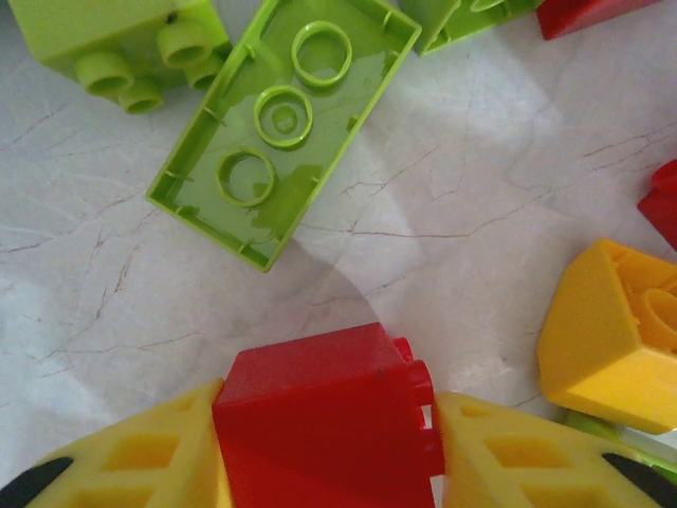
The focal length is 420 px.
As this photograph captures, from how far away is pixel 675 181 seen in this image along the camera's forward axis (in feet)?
0.321

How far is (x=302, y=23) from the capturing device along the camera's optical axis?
9.0 cm

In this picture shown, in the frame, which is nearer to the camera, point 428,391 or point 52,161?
point 428,391

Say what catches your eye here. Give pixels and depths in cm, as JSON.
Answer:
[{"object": "green brick", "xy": [280, 118], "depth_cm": 9.3}, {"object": "red brick", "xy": [308, 397], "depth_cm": 7.5}]

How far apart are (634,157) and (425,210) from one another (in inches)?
2.23

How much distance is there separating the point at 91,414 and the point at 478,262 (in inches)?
4.33

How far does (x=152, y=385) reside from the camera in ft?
0.358

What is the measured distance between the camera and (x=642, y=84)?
10.5cm

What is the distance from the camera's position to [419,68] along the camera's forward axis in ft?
0.337

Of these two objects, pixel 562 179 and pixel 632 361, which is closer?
pixel 632 361

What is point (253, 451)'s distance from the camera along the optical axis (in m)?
0.076

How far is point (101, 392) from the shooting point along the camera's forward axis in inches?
4.28

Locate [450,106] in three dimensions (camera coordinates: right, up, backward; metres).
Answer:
(0.030, 0.038, -0.104)

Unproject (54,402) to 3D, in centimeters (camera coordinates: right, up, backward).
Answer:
(-7.3, -3.9, -10.8)

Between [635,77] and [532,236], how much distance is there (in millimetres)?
48

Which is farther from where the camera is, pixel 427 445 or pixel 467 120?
pixel 467 120

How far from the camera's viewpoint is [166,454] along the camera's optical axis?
0.069 metres
